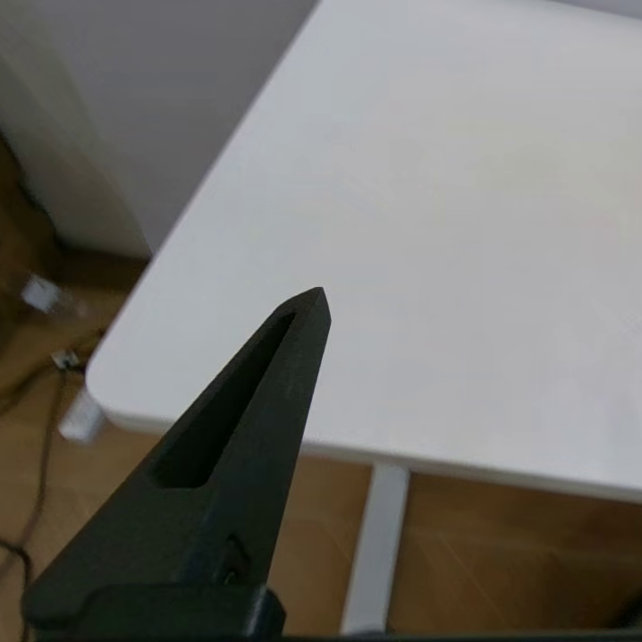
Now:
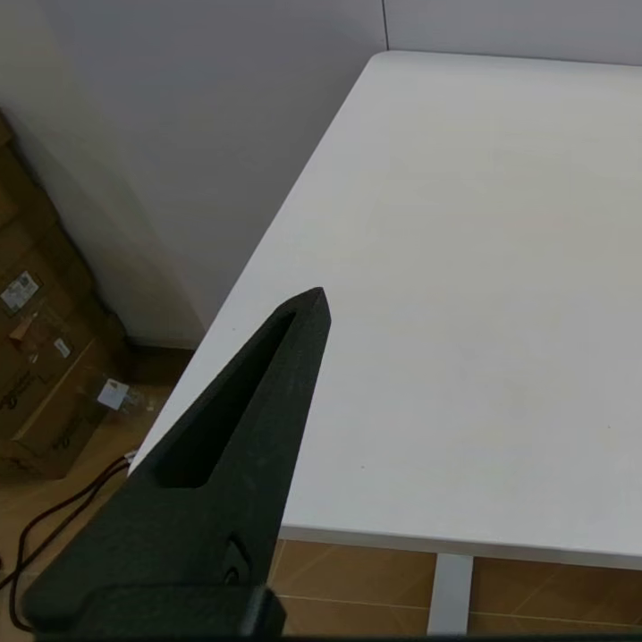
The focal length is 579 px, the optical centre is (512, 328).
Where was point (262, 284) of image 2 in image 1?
[224, 199]
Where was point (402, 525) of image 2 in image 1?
[357, 439]
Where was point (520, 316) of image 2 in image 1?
[479, 254]
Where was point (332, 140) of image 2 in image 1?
[299, 54]
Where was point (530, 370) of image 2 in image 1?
[484, 307]
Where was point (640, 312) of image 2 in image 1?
[591, 262]
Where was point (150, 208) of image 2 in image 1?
[89, 100]
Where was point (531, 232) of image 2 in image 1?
[495, 173]
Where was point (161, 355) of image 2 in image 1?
[95, 258]
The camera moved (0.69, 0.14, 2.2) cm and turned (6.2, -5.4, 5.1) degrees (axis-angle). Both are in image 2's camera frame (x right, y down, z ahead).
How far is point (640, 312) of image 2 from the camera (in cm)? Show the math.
Match in image 1: (591, 262)
Lens distortion: small
With the camera's turn undone = (591, 262) rotated by (-6.2, 5.4, -5.1) degrees = (643, 315)
Disparity in x = 643 − 640 = 3 px, too small to triangulate
Depth ≈ 39.9 cm
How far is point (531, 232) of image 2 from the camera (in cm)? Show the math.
Match in image 1: (495, 173)
Lens distortion: small
With the camera's turn undone = (495, 173) rotated by (-6.2, 5.4, -5.1) degrees = (539, 238)
Disparity in x = 539 − 531 = 8 px, too small to triangulate
Depth ≈ 45.5 cm
